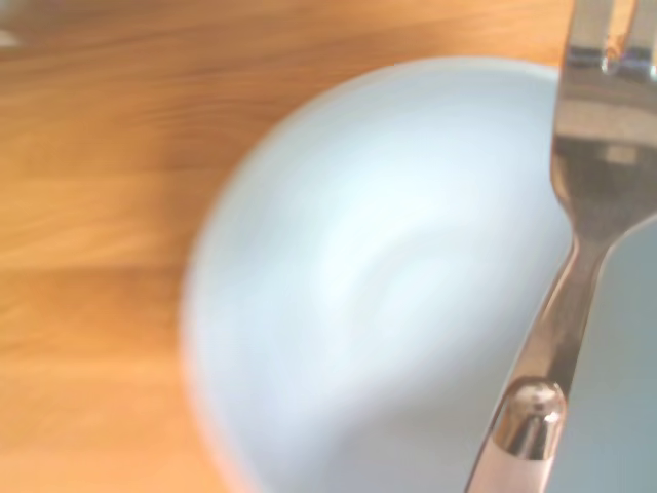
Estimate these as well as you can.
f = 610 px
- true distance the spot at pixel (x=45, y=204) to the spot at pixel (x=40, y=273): 1.6 inches
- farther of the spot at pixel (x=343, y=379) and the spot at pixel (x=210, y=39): The spot at pixel (x=210, y=39)
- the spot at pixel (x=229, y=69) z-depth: 13.8 inches
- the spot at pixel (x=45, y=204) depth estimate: 14.2 inches
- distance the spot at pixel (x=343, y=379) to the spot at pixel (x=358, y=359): 0.5 inches
